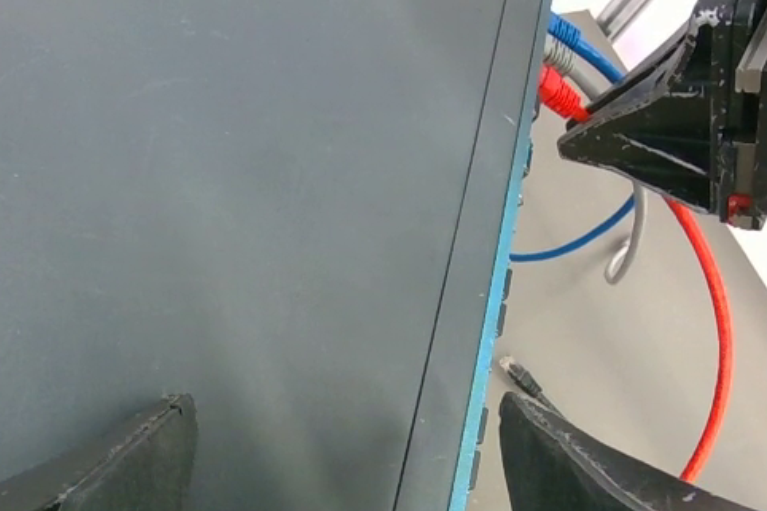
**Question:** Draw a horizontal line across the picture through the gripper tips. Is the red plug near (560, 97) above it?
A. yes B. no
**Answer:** A.

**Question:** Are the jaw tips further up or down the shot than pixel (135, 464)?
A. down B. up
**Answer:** B.

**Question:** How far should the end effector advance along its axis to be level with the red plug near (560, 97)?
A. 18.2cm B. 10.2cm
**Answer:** A.

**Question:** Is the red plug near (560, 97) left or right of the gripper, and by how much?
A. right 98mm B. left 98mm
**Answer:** A.

